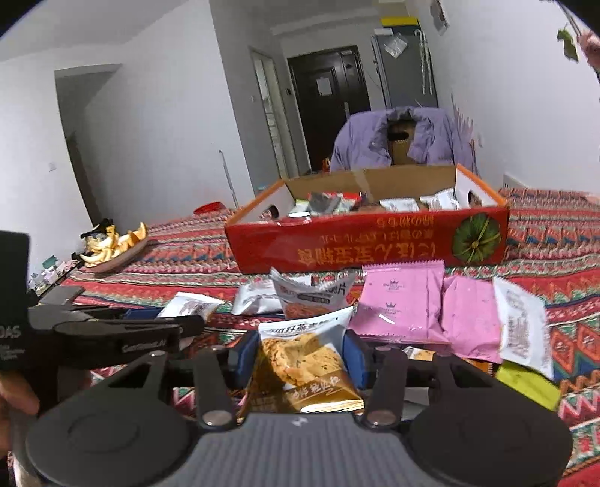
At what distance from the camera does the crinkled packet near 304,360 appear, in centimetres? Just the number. 11.9
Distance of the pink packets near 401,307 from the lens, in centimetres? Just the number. 19.5
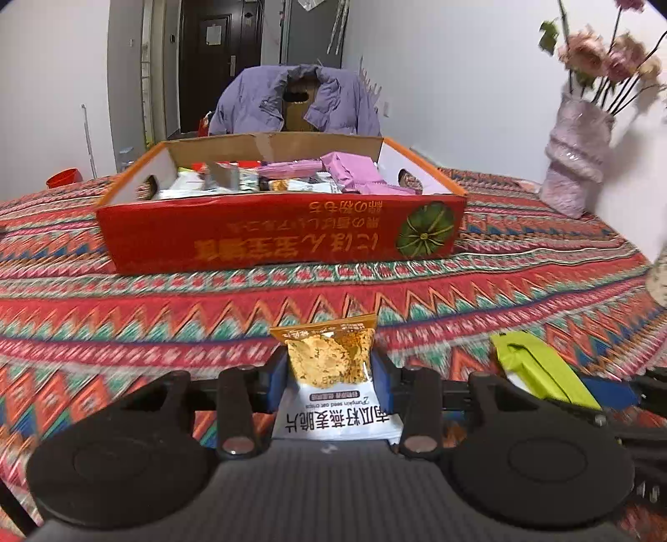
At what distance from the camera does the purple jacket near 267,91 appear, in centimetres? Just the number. 91.5
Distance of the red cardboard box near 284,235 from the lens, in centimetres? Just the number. 24.4
